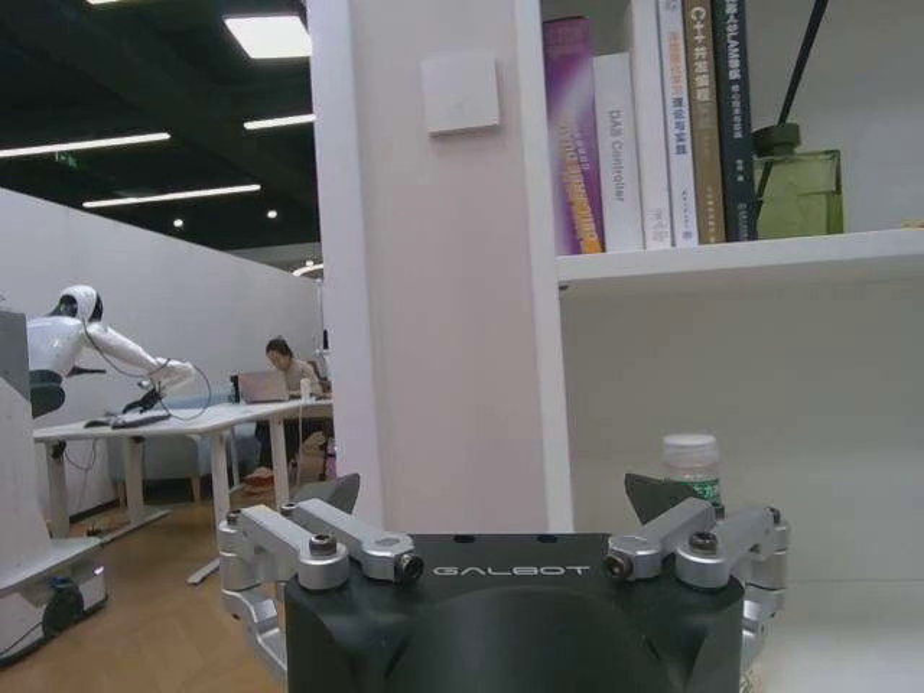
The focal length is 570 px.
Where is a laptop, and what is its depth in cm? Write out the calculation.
Location: (264, 386)
Opposite edges: (240, 388), (285, 385)
Apparent size = √((285 - 240)² + (388 - 385)²) = 45 px
Real size ≈ 33.5 cm
Depth = focal length · real size / apparent size = 570 · 33.5 / 45 = 424.3 cm
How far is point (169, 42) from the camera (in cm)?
479.9
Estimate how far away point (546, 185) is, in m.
0.408
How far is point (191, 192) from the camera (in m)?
6.393
